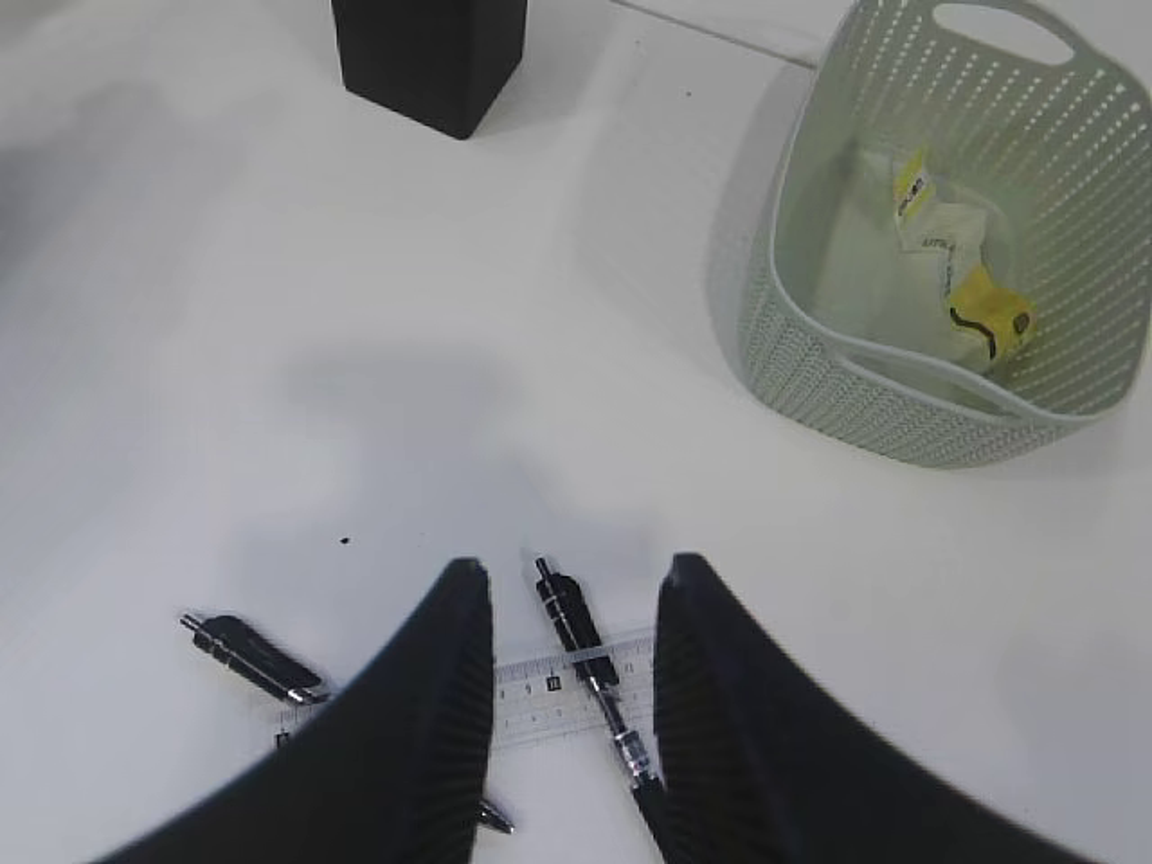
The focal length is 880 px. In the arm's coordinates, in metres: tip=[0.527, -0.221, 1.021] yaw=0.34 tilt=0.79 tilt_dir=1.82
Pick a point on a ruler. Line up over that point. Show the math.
Ruler: pixel (558, 679)
Where the gripper would land: (501, 680)
Offset right in the picture ≈ 0.022 m
Offset up in the picture ≈ 0.000 m
Picture right, in the arm's axes = (cos(yaw), sin(yaw)) = (cos(0.34), sin(0.34)) = (0.943, 0.333)
Picture up, in the arm's axes = (-sin(yaw), cos(yaw)) = (-0.333, 0.943)
Move = offset right * picture right + offset up * picture up = 0.022 * (0.943, 0.333) + 0.000 * (-0.333, 0.943) = (0.021, 0.007) m
New position = tip + move = (0.527, -0.221) + (0.021, 0.007) = (0.548, -0.214) m
Length of the move = sqrt(0.021^2 + 0.007^2) = 0.022 m
Lined up already (within 0.02 m)? 0.022 >= 0.02, so no
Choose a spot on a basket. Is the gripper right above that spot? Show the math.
Basket: pixel (846, 387)
Where the gripper would land: (501, 680)
Offset right in the picture ≈ 0.132 m
Offset up in the picture ≈ 0.107 m
Picture right, in the arm's axes = (cos(yaw), sin(yaw)) = (cos(0.34), sin(0.34)) = (0.943, 0.333)
Picture up, in the arm's axes = (-sin(yaw), cos(yaw)) = (-0.333, 0.943)
Move = offset right * picture right + offset up * picture up = 0.132 * (0.943, 0.333) + 0.107 * (-0.333, 0.943) = (0.089, 0.145) m
New position = tip + move = (0.527, -0.221) + (0.089, 0.145) = (0.616, -0.076) m
Length of the move = sqrt(0.089^2 + 0.145^2) = 0.170 m
Lined up (within 0.02 m)? 0.170 >= 0.02, so no
